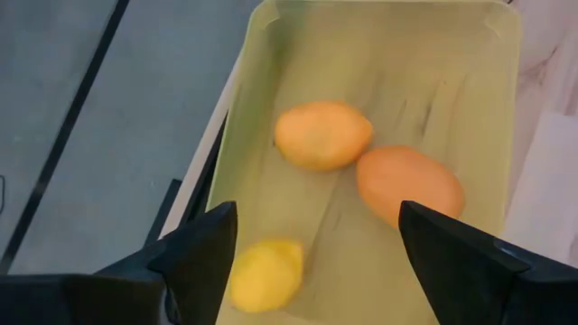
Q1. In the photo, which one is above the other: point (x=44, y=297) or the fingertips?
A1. the fingertips

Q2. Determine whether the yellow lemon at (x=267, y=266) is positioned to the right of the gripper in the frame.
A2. no

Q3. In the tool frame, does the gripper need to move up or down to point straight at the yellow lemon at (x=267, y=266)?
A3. down

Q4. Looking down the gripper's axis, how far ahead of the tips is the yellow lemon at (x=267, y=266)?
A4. 8.3 cm

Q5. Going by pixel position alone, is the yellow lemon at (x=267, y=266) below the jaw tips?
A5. yes

